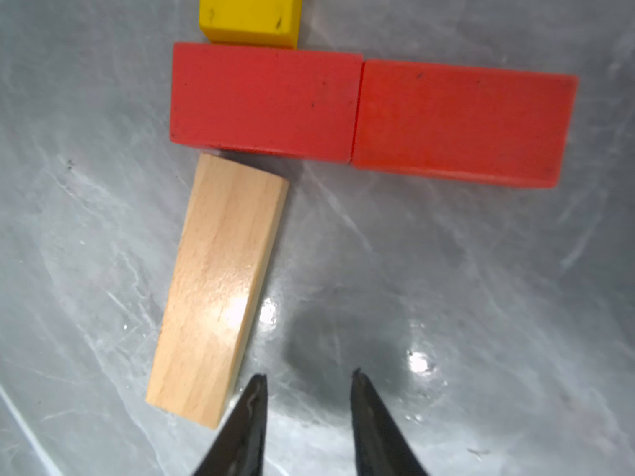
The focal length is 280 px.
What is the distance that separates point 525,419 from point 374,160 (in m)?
0.106

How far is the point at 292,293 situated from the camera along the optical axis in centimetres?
10.9

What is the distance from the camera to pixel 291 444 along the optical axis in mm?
117

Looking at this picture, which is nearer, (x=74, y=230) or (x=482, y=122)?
(x=482, y=122)

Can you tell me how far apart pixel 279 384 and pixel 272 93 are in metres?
0.101

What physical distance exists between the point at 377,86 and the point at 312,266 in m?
0.060

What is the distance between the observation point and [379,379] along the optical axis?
11.2 centimetres

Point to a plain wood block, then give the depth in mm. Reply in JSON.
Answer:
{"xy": [220, 284], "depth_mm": 94}

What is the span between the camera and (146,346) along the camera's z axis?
114mm

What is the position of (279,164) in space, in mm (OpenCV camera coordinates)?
(-14, -25, 102)

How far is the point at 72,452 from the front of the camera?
0.399 ft

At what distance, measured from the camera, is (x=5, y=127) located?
10.4cm

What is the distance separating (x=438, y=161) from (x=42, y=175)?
15.0cm

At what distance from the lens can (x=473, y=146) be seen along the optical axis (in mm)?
86

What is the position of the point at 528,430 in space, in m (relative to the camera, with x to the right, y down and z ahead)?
(0.077, 0.067, 0.112)

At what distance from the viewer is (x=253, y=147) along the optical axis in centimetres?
8.8

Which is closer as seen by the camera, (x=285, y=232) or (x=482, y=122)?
(x=482, y=122)
